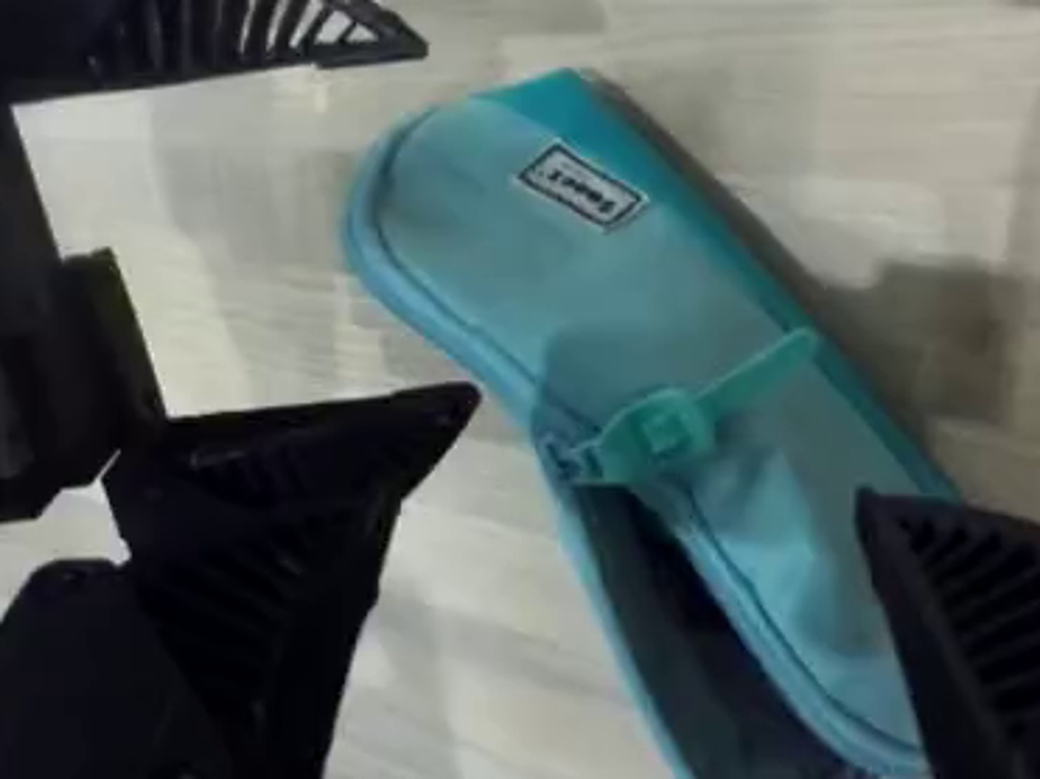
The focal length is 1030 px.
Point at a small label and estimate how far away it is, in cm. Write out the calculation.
Location: (562, 175)
Endpoints: (535, 160), (628, 217)
Apparent span = sqrt((628 - 535)^2 + (217 - 160)^2) = 109 px
Actual span ≈ 3.2 cm
Depth = focal length * actual span / apparent span = 1030 * 3.2 / 109 = 30.2 cm
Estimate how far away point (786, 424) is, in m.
0.259
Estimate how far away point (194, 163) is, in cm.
42.5
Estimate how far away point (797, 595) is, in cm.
24.1
